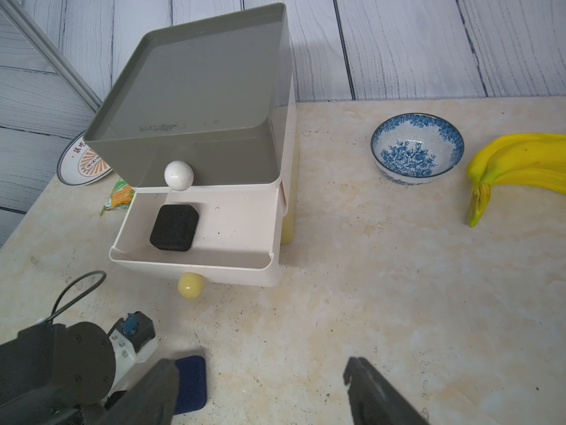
Prompt: Tell me whether the jaws would still fall short of the yellow knob at 191,284 once pushed 3 inches along their axis.
1: Yes
2: No
Response: 1

Prompt: How far is the yellow knob at 191,284 laterally from where the fingertips are?
1: left: 3.1 inches
2: right: 3.1 inches
Response: 1

